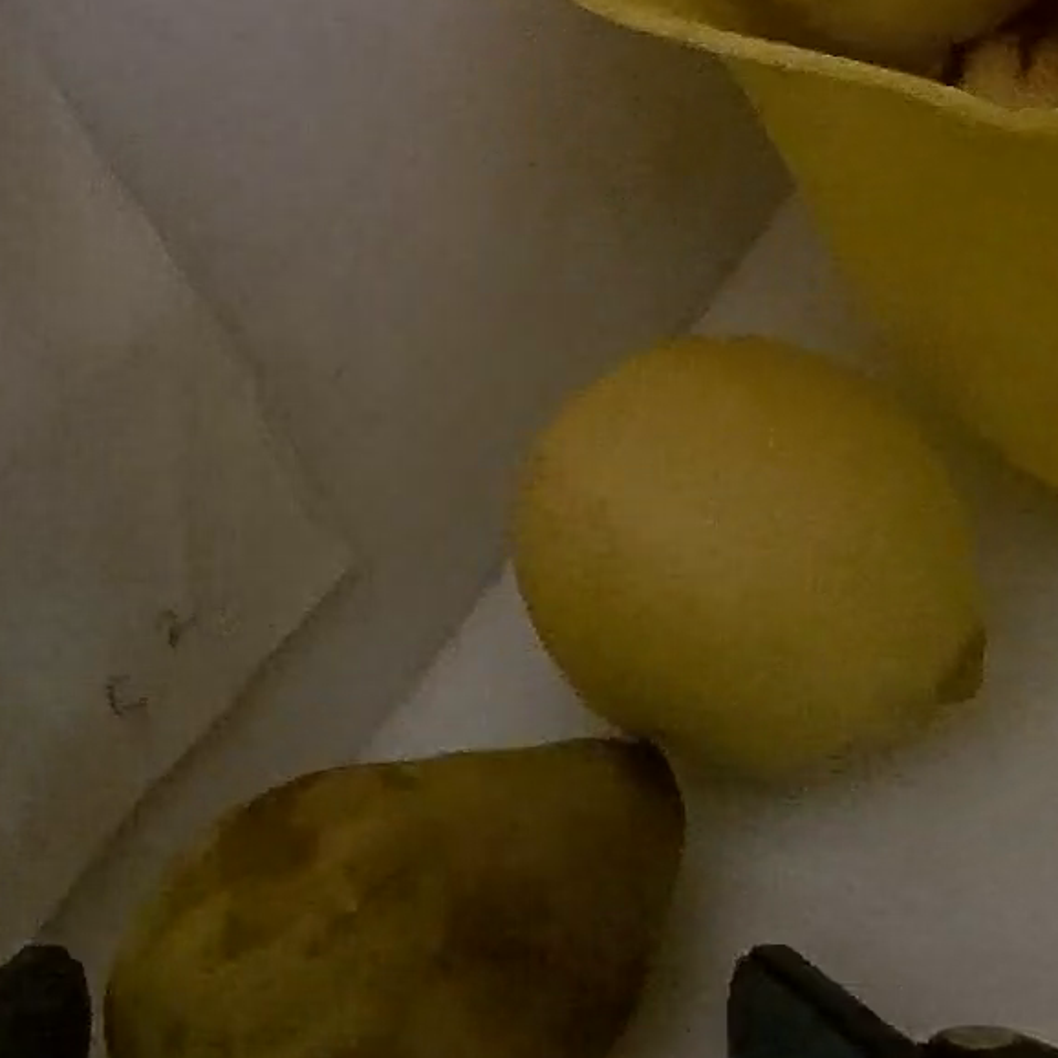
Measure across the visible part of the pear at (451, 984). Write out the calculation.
Real size ≈ 6.2 cm
Endpoints: (105, 1022), (648, 964)
Apparent size = √((648 − 105)² + (1022 − 964)²) = 546 px
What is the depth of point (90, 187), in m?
0.154
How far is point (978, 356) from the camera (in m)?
0.151
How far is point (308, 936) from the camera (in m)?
0.139
